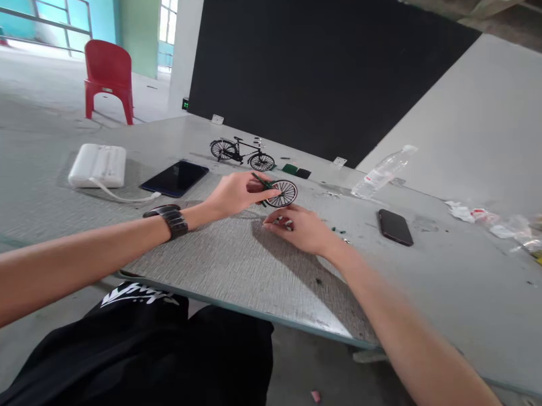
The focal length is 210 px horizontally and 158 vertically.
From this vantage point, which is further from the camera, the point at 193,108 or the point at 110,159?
the point at 193,108

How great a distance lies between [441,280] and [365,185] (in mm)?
351

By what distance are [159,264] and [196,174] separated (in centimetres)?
27.0

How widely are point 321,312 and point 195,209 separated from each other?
0.24m

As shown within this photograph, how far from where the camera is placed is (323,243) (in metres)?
0.31

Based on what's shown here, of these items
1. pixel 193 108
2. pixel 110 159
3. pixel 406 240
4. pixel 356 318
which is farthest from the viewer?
pixel 193 108

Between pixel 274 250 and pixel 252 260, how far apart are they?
0.05 meters

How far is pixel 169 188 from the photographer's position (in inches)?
15.22

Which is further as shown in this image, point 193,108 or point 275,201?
point 193,108

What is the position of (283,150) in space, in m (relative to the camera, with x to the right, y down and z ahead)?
(0.047, -0.272, 0.803)

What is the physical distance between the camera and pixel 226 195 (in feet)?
1.00

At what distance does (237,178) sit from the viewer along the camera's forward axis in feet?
1.04

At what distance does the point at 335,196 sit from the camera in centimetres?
60.7

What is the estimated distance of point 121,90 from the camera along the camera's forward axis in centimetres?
193.4

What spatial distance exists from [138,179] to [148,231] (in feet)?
0.68

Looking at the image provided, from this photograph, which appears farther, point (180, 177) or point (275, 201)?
point (180, 177)

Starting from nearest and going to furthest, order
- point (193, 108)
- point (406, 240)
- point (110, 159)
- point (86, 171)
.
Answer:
point (86, 171) → point (110, 159) → point (406, 240) → point (193, 108)

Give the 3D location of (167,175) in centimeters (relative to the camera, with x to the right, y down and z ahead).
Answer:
(-21.2, -7.6, 42.1)

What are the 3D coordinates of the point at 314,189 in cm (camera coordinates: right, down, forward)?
(12.6, -5.2, 59.9)

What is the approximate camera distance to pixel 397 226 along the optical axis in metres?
0.54

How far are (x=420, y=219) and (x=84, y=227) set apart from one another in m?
0.84

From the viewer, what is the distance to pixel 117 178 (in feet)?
1.11

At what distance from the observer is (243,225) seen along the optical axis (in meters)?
0.37
